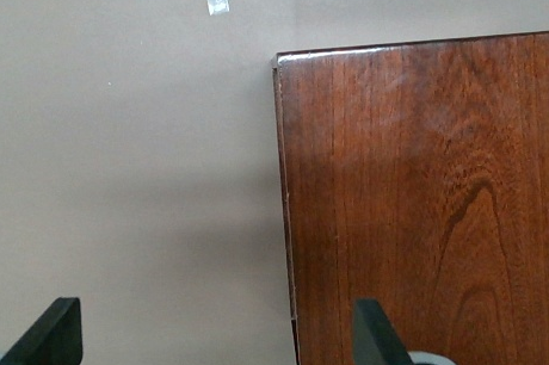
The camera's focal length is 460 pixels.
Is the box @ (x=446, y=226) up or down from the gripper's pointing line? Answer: Down
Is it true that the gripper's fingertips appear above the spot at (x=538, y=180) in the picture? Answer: No
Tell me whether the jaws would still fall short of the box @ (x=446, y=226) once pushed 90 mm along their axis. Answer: Yes
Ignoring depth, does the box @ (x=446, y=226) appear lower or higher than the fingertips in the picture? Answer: Higher
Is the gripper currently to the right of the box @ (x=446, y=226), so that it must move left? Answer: No
